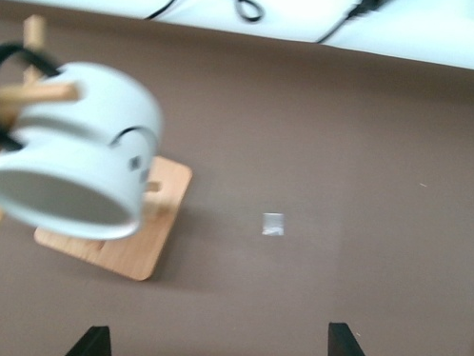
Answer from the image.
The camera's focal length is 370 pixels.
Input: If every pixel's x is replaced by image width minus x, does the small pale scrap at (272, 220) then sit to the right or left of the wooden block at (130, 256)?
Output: Left.
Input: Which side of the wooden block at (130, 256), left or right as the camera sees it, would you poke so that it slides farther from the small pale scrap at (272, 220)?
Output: Right.
